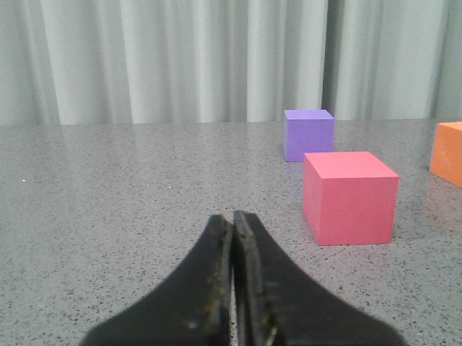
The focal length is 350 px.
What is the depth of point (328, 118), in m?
0.456
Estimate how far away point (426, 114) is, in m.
0.694
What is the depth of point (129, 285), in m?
0.249
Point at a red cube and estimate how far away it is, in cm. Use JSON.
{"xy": [350, 187], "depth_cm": 27.2}
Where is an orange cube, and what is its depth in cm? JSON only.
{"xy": [446, 158], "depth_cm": 40.6}
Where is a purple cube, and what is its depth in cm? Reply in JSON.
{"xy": [308, 127], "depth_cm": 46.2}
